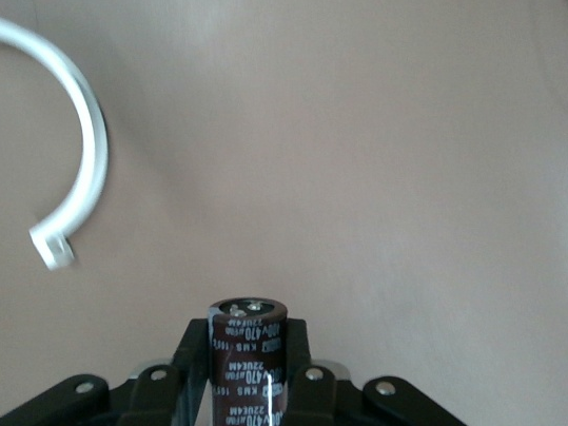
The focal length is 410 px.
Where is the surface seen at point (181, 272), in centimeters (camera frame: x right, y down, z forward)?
(-8.1, 4.7, 32.1)

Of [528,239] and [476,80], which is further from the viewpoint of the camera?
[528,239]

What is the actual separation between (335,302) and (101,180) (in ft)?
0.67

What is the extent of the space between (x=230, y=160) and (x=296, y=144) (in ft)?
0.17

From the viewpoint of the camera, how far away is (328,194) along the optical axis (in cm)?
31.2

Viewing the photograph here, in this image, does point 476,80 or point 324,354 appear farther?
point 324,354

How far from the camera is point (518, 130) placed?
0.31 meters

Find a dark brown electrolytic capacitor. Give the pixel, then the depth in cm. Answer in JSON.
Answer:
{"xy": [247, 368], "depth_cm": 13.9}

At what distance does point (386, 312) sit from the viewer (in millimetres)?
334

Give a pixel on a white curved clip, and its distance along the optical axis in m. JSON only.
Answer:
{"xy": [94, 146], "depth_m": 0.277}

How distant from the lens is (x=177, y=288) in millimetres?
323

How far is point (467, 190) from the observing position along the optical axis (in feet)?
1.03

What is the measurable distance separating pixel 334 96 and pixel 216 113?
3.44 inches

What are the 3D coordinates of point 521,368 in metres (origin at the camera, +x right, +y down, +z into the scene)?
(0.198, 0.130, 0.348)

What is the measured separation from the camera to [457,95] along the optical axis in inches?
11.83

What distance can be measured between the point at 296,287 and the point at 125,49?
0.22m

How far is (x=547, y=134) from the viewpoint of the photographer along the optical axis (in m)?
0.31

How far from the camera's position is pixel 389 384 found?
0.11m

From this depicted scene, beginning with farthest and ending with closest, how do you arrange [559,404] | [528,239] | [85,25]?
[559,404]
[528,239]
[85,25]
